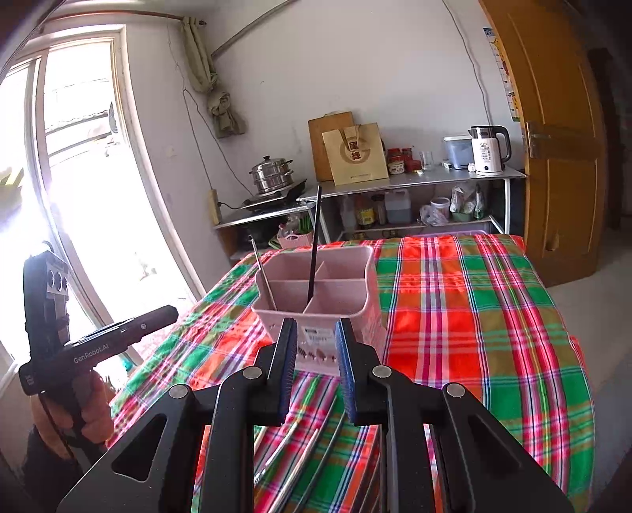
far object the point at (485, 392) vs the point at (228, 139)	The point at (228, 139)
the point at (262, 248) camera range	157.5 cm
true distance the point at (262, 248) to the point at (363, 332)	139.0 cm
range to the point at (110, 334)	12.6 cm
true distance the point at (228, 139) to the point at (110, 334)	186.9 cm
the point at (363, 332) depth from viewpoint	25.3 cm
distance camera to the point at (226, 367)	35.7 cm
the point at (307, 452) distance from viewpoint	20.8 cm
